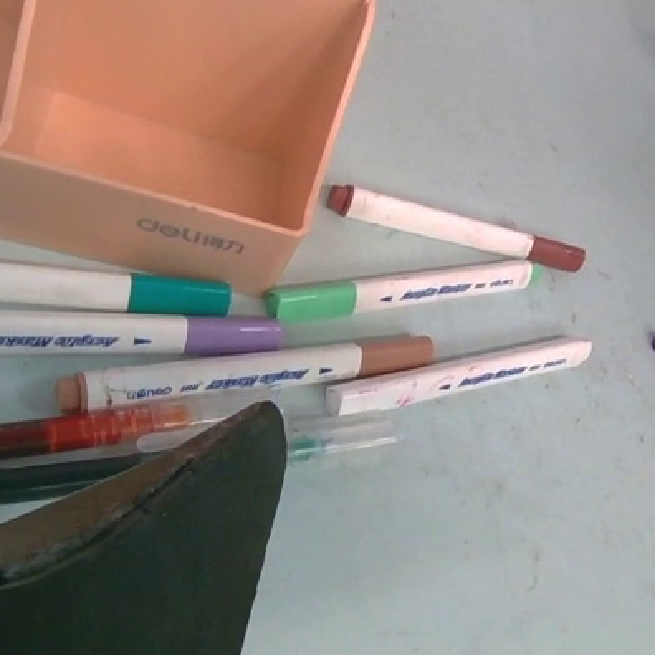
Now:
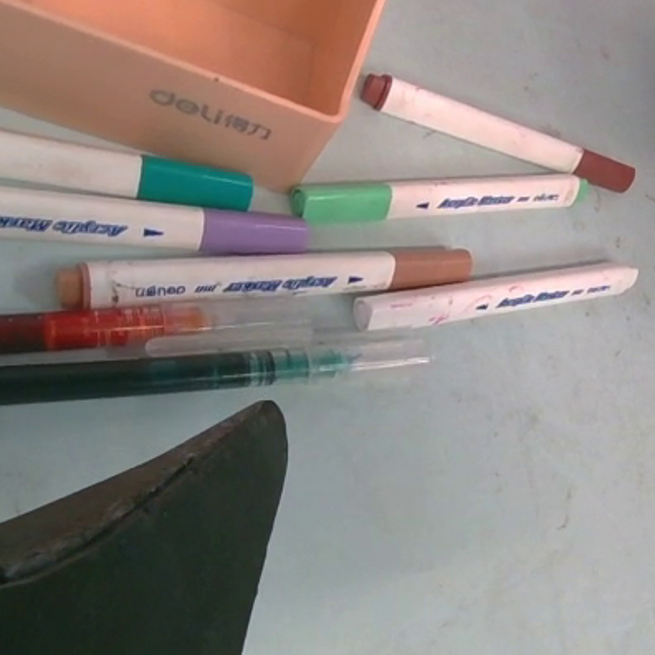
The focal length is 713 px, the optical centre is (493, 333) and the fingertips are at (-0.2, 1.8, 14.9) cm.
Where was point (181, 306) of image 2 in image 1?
[168, 405]
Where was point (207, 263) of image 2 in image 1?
[190, 365]
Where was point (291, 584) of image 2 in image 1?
[273, 653]
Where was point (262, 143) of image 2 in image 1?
[236, 256]
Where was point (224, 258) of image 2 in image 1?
[205, 359]
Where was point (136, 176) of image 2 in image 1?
[126, 292]
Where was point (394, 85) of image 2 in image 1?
[356, 193]
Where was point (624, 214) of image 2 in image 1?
[578, 291]
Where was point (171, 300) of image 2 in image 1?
[158, 400]
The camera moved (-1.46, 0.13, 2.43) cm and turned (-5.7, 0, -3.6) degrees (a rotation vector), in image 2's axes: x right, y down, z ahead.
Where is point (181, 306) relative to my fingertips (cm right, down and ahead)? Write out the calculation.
Match in image 1: (168, 405)
Lens distortion: small
With the camera's turn undone = (168, 405) rotated by (5.7, 0, 3.6) degrees = (168, 313)
Shift in x = 168 - 181 = -13 px
Pixels from centre = 168 - 493 = -325 px
Depth = (focal length * move right - pixels from centre * move ahead) / shift = (713 * (-1.46) - (-325) * 2.43) / (-13) = (-1040.98 - (-789.75)) / (-13) = -251.23 / (-13) = 19.3 cm
Right of the camera = (x - centre x) * depth / focal length = (181 - 493) * 19.3 / 713 = -8.4 cm
Down from the camera = (y - centre y) * depth / focal length = (306 - 333) * 19.3 / 713 = -0.7 cm
Offset = (right, down, depth) - fingertips = (-8.4, -0.7, 19.3) - (-0.2, 1.8, 14.9) = (-8.2, -2.5, 4.4) cm
Is that point where the fingertips would close? no
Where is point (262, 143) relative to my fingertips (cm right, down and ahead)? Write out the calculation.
Match in image 1: (236, 256)
Lens distortion: small
With the camera's turn undone = (236, 256) rotated by (5.7, 0, 3.6) degrees = (239, 167)
Shift in y = 167 - 143 = 24 px
Pixels from centre = 167 - 333 = -166 px
Depth = (focal length * move down - pixels from centre * move ahead) / shift = (713 * 0.13 - (-166) * 2.43) / 24 = (92.69 - (-403.38)) / 24 = 496.07 / 24 = 20.7 cm
Right of the camera = (x - centre x) * depth / focal length = (262 - 493) * 20.7 / 713 = -6.7 cm
Down from the camera = (y - centre y) * depth / focal length = (143 - 333) * 20.7 / 713 = -5.5 cm
Offset = (right, down, depth) - fingertips = (-6.7, -5.5, 20.7) - (-0.2, 1.8, 14.9) = (-6.5, -7.3, 5.8) cm
Is that point where the fingertips would close? no
